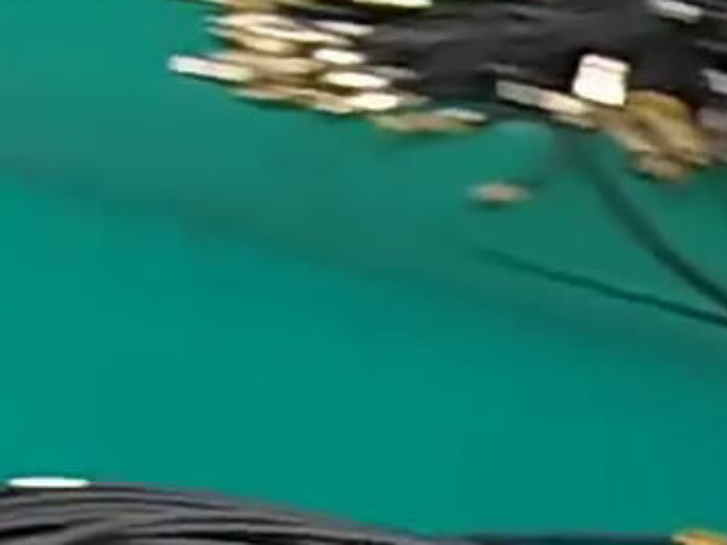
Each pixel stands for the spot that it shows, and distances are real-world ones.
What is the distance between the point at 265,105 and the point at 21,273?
0.151m

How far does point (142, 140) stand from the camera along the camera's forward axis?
74.9 cm

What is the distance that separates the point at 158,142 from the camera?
0.753 metres

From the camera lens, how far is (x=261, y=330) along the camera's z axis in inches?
29.37

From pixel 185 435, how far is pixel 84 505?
0.238 m

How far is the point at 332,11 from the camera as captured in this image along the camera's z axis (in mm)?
853

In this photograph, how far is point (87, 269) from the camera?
2.399 feet

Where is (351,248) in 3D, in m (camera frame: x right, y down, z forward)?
(-0.006, -0.011, 0.748)

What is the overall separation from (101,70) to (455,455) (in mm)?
253

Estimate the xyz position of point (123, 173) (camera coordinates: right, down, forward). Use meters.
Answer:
(-0.115, -0.047, 0.742)

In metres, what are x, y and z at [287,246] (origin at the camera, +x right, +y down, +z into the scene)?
(-0.036, -0.012, 0.748)

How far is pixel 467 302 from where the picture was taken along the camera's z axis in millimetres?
742

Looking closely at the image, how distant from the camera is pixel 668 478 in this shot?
71.6 cm

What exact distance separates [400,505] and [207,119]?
0.675 ft

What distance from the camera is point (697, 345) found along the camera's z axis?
0.712 m

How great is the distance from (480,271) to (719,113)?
0.495 feet

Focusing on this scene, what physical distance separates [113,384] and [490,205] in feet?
0.639

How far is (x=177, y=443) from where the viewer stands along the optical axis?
73.7cm
